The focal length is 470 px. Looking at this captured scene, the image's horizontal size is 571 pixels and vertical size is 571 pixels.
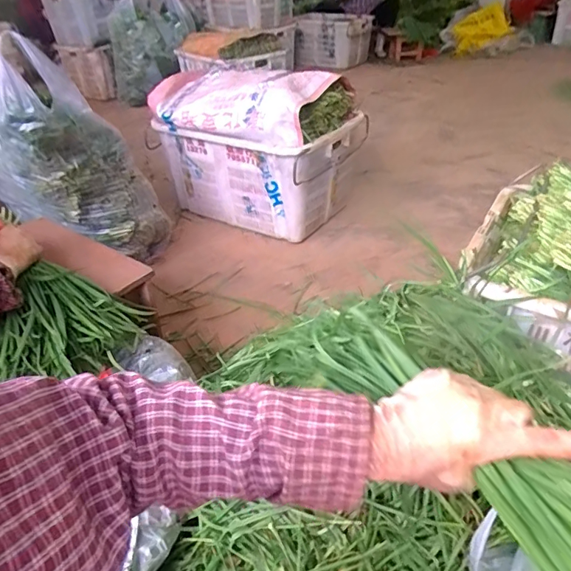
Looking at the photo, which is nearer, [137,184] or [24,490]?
[24,490]

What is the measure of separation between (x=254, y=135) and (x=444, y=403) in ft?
3.866

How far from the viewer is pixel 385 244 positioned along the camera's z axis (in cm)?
158.4

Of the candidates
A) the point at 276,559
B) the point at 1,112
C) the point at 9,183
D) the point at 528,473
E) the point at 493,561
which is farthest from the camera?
the point at 9,183

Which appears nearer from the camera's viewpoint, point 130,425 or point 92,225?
point 130,425

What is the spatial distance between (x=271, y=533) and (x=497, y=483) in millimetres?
495

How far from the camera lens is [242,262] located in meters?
1.498

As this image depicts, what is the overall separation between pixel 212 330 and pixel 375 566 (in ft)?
2.425

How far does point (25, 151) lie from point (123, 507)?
1.178 meters

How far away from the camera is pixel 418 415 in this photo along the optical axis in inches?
12.76

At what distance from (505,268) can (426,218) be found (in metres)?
1.096

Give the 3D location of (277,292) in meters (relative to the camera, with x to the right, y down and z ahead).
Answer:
(-0.023, 0.021, 1.390)

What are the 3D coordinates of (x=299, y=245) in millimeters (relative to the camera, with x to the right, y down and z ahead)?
(49, -137, 1582)

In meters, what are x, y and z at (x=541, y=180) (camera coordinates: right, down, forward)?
(0.557, -0.228, 1.011)

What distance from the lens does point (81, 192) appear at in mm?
1297

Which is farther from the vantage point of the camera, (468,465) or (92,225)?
(92,225)

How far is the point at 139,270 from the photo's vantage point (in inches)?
43.92

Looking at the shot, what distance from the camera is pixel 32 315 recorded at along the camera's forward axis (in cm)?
83.5

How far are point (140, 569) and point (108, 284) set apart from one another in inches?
24.69

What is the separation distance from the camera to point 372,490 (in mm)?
698

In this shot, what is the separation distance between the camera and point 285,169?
1385mm

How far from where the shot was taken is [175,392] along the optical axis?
1.173 ft

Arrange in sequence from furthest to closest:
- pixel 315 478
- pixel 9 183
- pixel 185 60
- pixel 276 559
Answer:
1. pixel 185 60
2. pixel 9 183
3. pixel 276 559
4. pixel 315 478
